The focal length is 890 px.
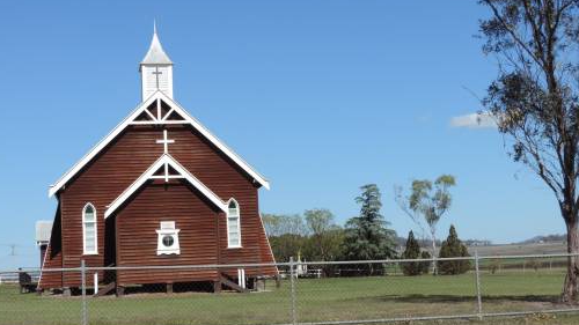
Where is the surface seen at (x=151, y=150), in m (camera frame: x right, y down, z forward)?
(-6.38, -0.53, 41.06)

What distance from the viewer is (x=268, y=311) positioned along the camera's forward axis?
80.9 ft

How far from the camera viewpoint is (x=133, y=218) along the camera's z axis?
126 ft

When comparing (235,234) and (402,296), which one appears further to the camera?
(235,234)

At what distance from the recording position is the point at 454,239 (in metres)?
66.0

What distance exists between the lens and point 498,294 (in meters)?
30.9

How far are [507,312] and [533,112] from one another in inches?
294

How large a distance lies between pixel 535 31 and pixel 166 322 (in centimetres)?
1306

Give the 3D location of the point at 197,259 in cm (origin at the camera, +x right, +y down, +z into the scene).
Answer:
(-405, 428, 3913)

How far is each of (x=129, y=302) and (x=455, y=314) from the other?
47.6ft

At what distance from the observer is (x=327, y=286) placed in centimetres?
4042

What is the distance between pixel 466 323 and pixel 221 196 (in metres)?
23.2

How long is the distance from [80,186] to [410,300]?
18.6 m

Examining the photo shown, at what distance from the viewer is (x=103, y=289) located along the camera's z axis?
38411mm

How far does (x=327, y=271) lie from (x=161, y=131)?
71.2 ft

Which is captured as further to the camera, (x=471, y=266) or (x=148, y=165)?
(x=471, y=266)

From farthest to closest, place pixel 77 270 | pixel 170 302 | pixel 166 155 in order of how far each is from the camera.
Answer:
1. pixel 166 155
2. pixel 170 302
3. pixel 77 270

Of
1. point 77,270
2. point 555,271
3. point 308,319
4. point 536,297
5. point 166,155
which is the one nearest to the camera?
point 77,270

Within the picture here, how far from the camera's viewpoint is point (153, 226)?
38677 millimetres

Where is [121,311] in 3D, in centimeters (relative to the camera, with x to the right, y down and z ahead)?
(-511, 454, 2704)

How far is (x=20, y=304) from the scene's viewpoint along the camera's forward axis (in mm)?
31676

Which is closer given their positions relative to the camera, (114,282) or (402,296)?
(402,296)

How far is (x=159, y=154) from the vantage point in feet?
135
